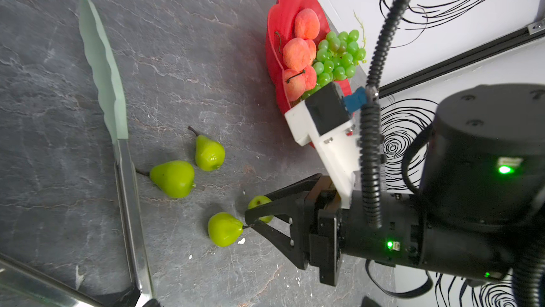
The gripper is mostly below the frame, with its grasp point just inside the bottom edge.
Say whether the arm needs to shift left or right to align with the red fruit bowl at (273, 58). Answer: Right for the red fruit bowl at (273, 58).
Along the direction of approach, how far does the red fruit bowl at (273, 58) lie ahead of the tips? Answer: Something like 24.7 cm.
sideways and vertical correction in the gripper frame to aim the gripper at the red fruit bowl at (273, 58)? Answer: Move the gripper 1.6 cm right and 10.0 cm up.
